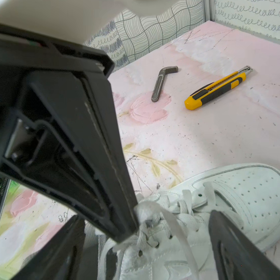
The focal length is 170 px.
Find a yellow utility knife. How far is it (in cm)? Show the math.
Pixel: (217, 88)
Opposite edges: (185, 105), (252, 70)
Apparent span = √((252 - 185)² + (105 - 70)²) = 76 px
Real span ≈ 15.8 cm
Distance from the camera = focal length × real span / apparent span = 170 × 15.8 / 76 = 35.3 cm
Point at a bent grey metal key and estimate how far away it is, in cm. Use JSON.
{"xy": [161, 82], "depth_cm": 44.0}
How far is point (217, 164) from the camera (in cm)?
26.6
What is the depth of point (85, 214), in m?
0.088
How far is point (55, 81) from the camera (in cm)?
7.4
